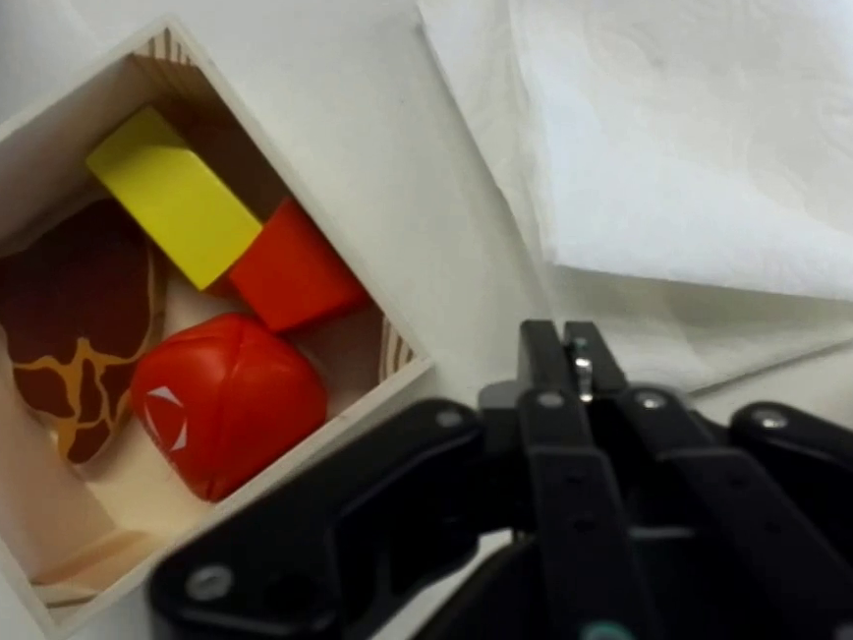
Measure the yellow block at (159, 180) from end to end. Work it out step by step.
True size ≈ 6.0 cm
Endpoints: (114, 131), (234, 262)
Apparent size = sqrt((234 - 114)^2 + (262 - 131)^2) = 178 px
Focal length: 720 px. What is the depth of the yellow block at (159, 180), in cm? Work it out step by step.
Distance = focal length * true size / apparent size = 720 * 6.0 / 178 = 24.3 cm
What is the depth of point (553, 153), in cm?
23.6
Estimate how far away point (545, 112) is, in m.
0.245
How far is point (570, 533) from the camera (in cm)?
8.7
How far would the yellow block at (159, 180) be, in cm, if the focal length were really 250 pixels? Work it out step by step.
Distance = focal length * true size / apparent size = 250 * 6.0 / 178 = 8.4 cm
